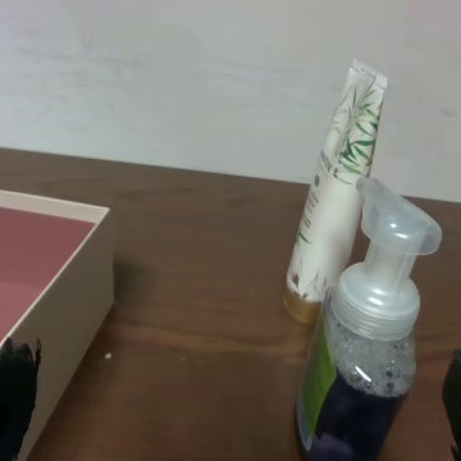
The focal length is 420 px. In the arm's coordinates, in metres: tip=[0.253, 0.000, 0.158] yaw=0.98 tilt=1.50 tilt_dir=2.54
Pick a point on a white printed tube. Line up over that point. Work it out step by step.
White printed tube: pixel (337, 192)
Going straight down, the gripper lands: below the picture
Gap right in the picture: about 0.072 m
Gap up in the picture: about 0.203 m
Picture right, in the arm's axes = (cos(yaw), sin(yaw)) = (cos(0.98), sin(0.98)) = (0.557, 0.830)
Picture up, in the arm's axes = (-sin(yaw), cos(yaw)) = (-0.830, 0.557)
Move = gap right * picture right + gap up * picture up = 0.072 * (0.557, 0.830) + 0.203 * (-0.830, 0.557) = (-0.128, 0.173) m
Target = tip + move = (0.253, 0.000) + (-0.128, 0.173) = (0.125, 0.173) m
Distance to move = sqrt((-0.128)^2 + 0.173^2) = 0.215 m
Lined up before moving (within 0.02 m)? 0.215 >= 0.02, so no
